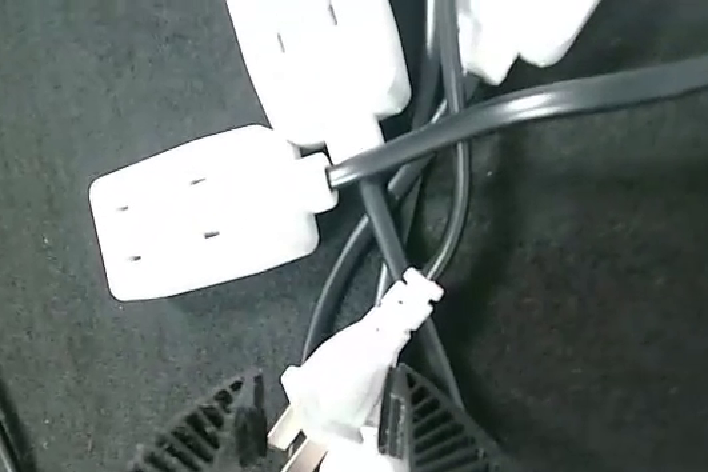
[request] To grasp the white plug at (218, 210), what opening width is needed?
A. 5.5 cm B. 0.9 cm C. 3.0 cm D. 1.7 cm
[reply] C
